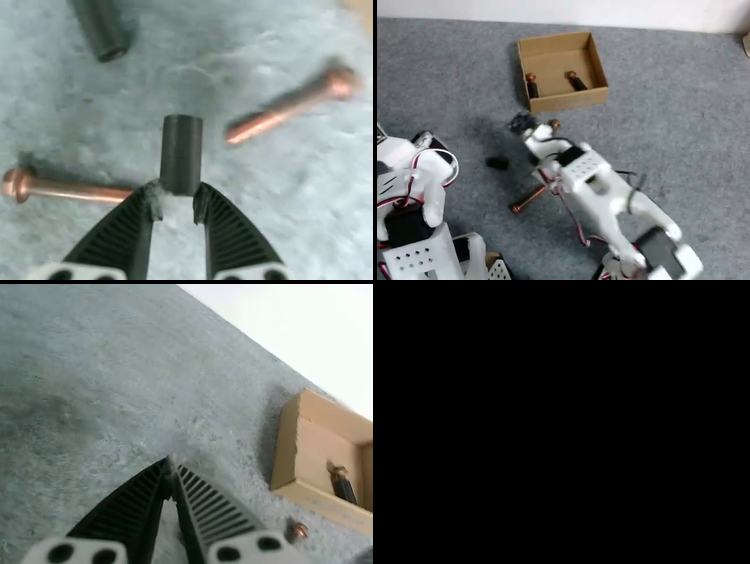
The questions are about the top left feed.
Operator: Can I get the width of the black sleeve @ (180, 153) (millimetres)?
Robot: About 17 millimetres.
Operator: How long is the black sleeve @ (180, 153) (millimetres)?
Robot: Approximately 34 millimetres.
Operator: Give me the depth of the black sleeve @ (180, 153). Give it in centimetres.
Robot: That's 11.2 centimetres.
